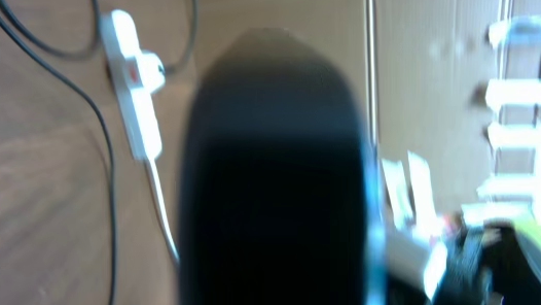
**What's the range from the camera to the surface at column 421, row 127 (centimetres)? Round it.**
Approximately 85 centimetres

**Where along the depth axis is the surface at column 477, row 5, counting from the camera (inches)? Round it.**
Approximately 30 inches

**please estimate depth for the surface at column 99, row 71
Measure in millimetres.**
Approximately 427 millimetres

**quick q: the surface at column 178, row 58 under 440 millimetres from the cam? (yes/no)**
No

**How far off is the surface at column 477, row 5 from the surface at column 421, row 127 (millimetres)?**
Approximately 300 millimetres

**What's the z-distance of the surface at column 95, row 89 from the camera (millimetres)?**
Approximately 414 millimetres

